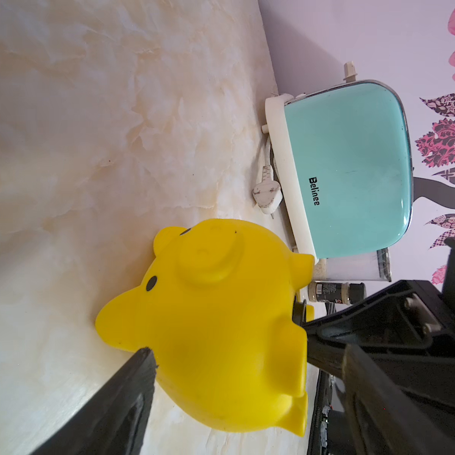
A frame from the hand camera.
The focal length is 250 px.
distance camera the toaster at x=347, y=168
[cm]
Roughly 38.3 cm.
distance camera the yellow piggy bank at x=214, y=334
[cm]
Roughly 11.8 cm.
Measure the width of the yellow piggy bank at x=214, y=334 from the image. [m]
Something like 0.112 m.
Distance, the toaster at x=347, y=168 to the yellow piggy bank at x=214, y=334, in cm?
Roughly 33.5 cm in a straight line.
